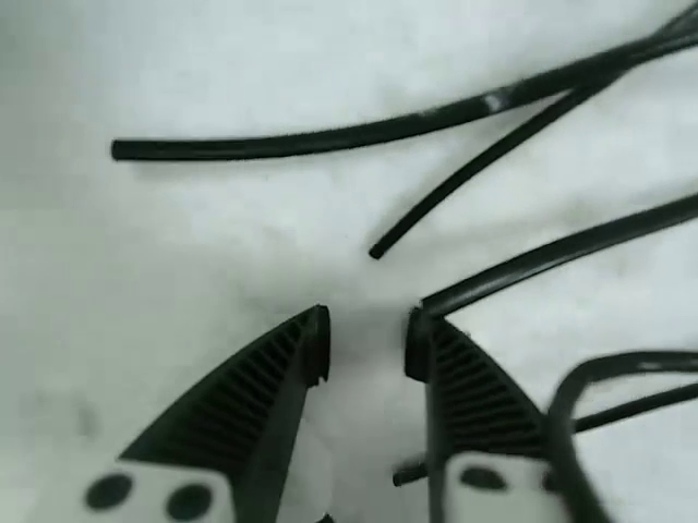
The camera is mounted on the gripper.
Operator: Has the spot at column 519, row 438 got more than 50 millimeters of space between it and the camera?
Robot: Yes
Operator: Depth check: which is nearer the camera, the spot at column 228, row 78 or the spot at column 118, row 246? Answer in a sentence.
Robot: Weighing the spot at column 228, row 78 against the spot at column 118, row 246 for camera distance, the nearer is the spot at column 228, row 78.
Operator: Estimate depth: the spot at column 129, row 202. Answer in a sentence.
Robot: Looking through the camera, the spot at column 129, row 202 is about 125 millimeters away.
Operator: Give me the depth of the spot at column 617, row 245. Answer in a sentence.
Robot: From where the picture was taken, the spot at column 617, row 245 is about 116 millimeters away.
Operator: Need depth of the spot at column 291, row 57 from the camera. Answer in a sentence.
Robot: The spot at column 291, row 57 lies at roughly 104 millimeters from the camera.
Operator: From the camera, how far is the spot at column 242, row 170? Answer in a sentence.
Robot: Relative to the camera, the spot at column 242, row 170 sits at a depth of 118 millimeters.
